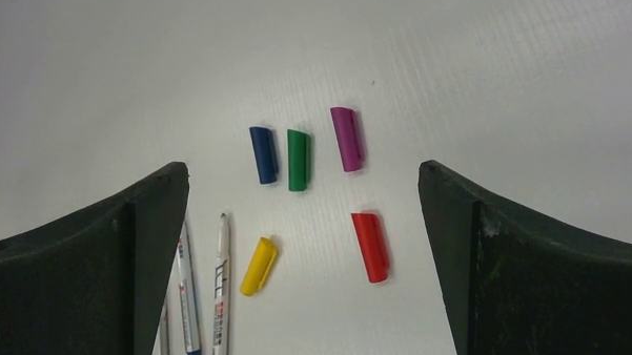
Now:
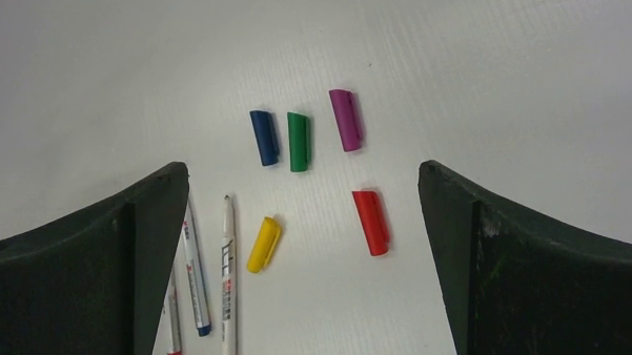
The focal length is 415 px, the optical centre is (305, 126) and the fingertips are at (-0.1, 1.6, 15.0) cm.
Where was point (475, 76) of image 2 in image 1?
[482, 96]
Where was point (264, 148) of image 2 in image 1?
[263, 166]
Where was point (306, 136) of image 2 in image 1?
[306, 154]
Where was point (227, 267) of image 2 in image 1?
[220, 288]
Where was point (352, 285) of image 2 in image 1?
[349, 313]
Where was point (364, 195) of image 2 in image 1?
[364, 218]
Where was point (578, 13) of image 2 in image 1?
[590, 33]
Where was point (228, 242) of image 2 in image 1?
[222, 262]
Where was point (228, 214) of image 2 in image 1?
[224, 233]
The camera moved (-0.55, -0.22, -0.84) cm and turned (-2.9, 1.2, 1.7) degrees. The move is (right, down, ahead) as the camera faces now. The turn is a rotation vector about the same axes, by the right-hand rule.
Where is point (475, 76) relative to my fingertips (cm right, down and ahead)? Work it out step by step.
Match in image 1: (482, 96)
Lens distortion: small
Corrected for the turn = (482, 96) rotated by (2.9, -1.2, -1.7) degrees = (471, 70)
Parallax in y = 70 - 76 = -6 px, too small to triangulate
Depth ≈ 23.7 cm
Right of the camera = (x - centre x) * depth / focal length = (475 - 305) * 23.7 / 415 = 9.7 cm
Down from the camera = (y - centre y) * depth / focal length = (76 - 126) * 23.7 / 415 = -2.9 cm
Offset = (right, down, depth) - fingertips = (9.7, -2.9, 23.7) - (-0.1, 1.6, 15.0) = (9.8, -4.5, 8.7) cm
Between the fingers? no
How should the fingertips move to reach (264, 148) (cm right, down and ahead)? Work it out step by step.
Match in image 1: (263, 166)
Lens distortion: small, but the point shifts too little to triangulate reliably
Depth ≈ 29.7 cm
Right of the camera = (x - centre x) * depth / focal length = (264 - 305) * 29.7 / 415 = -2.9 cm
Down from the camera = (y - centre y) * depth / focal length = (148 - 126) * 29.7 / 415 = 1.6 cm
Offset = (right, down, depth) - fingertips = (-2.9, 1.6, 29.7) - (-0.1, 1.6, 15.0) = (-2.8, 0.0, 14.7) cm
Between the fingers? no
